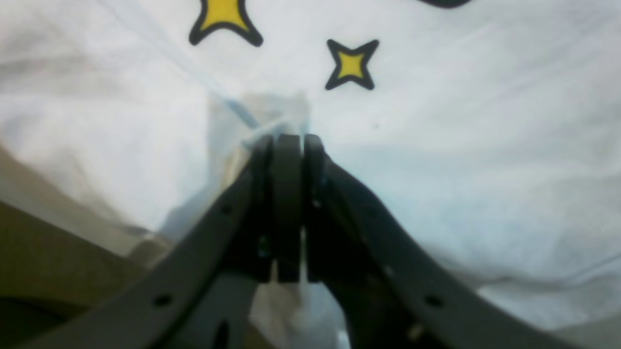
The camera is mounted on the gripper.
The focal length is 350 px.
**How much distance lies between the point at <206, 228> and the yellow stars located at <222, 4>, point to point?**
Looks like 3.2 in.

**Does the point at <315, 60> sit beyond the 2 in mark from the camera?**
Yes.

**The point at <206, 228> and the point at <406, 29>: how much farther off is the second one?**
The point at <406, 29> is farther by 1.5 in.

